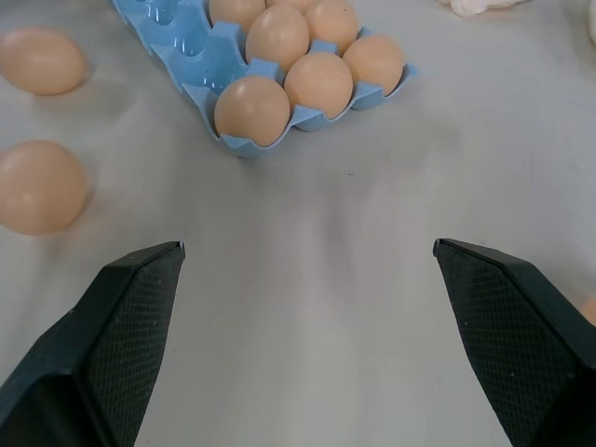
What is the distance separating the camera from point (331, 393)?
15.0 cm

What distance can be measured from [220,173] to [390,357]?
0.137 meters

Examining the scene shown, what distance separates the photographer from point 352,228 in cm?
20.1

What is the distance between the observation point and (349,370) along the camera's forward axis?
156 mm

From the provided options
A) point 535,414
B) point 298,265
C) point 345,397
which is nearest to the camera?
point 535,414

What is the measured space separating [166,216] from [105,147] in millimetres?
69

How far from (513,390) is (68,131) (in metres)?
0.260

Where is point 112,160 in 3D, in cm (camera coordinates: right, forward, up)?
(-10.8, 21.8, 3.7)

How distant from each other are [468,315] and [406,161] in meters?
0.164

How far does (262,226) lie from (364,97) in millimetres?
111

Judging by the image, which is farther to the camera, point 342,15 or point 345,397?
point 342,15

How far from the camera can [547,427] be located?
2.38 inches

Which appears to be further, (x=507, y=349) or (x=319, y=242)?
(x=319, y=242)

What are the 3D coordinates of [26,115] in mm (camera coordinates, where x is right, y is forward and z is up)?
(-173, 236, 69)

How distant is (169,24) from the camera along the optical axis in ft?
0.883

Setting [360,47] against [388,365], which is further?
[360,47]

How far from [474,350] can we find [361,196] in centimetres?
14.0

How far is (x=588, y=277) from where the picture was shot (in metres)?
0.188

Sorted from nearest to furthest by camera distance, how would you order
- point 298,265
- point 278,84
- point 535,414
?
point 535,414, point 298,265, point 278,84

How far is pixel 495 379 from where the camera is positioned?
0.241ft

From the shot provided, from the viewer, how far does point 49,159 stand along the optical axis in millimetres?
174

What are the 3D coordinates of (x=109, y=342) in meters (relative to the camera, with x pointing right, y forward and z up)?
(-0.031, 0.061, -0.020)

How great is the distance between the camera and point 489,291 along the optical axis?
7.6 centimetres
